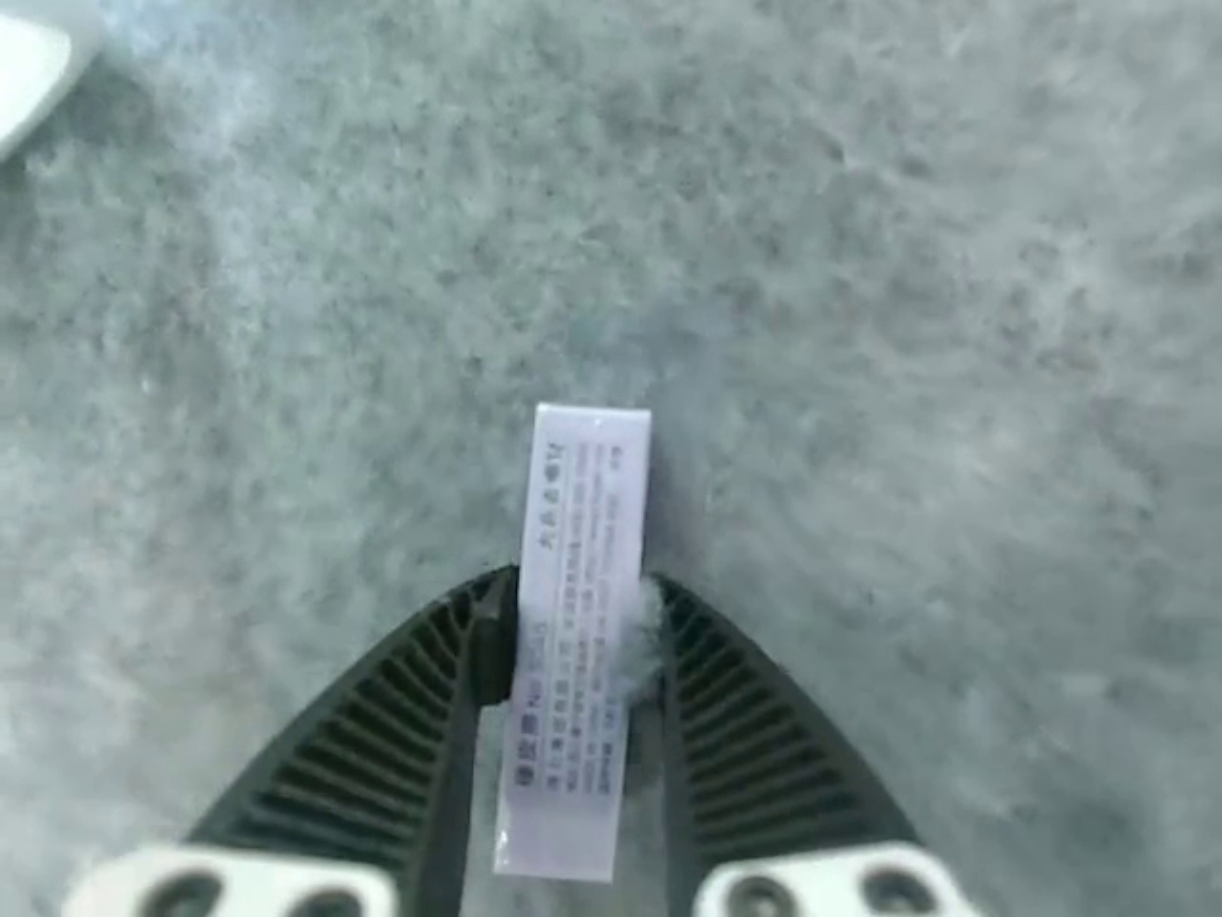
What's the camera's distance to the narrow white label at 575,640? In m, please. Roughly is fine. It's 0.12 m away.
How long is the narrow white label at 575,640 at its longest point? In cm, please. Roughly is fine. 7 cm.
